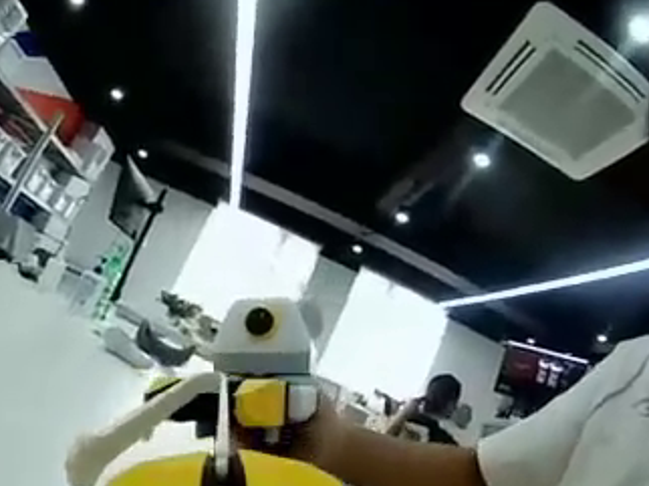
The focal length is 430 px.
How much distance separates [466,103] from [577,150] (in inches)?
28.17

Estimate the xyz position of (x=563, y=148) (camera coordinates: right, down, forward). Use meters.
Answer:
(1.419, -0.545, 2.151)

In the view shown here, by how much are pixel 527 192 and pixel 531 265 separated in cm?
136.5

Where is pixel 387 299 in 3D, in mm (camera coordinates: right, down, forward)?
(942, 802, 6142)

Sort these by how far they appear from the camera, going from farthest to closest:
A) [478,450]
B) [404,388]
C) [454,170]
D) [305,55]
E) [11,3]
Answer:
[404,388] > [454,170] > [305,55] > [11,3] > [478,450]

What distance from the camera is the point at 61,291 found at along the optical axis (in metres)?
1.43

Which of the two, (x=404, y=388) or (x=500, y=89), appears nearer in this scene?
(x=500, y=89)

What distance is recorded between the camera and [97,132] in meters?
4.24

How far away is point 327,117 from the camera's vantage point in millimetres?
3642

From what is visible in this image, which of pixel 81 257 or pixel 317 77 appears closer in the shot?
pixel 317 77

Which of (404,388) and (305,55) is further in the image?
(404,388)

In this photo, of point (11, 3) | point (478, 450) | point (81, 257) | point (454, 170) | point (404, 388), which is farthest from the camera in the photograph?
point (404, 388)

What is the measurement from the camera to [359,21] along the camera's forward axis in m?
2.47

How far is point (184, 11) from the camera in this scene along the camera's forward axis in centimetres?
280.9

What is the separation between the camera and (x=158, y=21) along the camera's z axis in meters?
2.98

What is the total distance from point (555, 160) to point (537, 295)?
3146 millimetres

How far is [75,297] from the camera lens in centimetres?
112.0

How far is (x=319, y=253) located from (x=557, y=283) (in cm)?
333.3

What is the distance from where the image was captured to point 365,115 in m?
3.43

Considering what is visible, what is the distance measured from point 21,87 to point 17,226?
62.79 inches

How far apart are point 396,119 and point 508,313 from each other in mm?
3716

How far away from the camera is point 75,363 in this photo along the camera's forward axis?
0.56 m

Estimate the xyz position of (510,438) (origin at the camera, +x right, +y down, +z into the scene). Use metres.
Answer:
(0.224, 0.211, 0.414)
